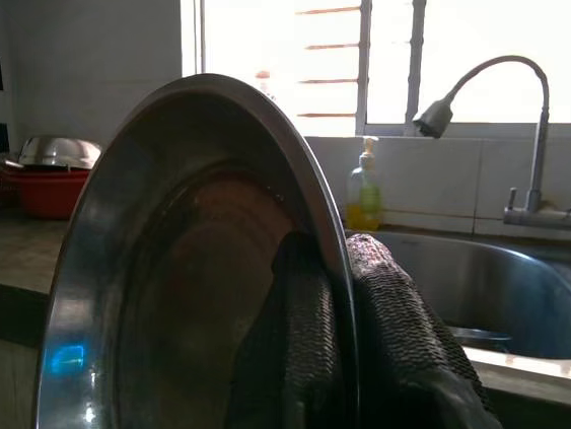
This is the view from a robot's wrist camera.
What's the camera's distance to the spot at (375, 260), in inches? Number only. 3.2
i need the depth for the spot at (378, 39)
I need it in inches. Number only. 37.5
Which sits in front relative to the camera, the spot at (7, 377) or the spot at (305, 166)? spot at (305, 166)
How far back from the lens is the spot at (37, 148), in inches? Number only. 36.6
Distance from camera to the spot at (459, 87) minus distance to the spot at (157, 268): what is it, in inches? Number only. 16.8
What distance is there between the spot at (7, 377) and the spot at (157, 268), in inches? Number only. 22.7
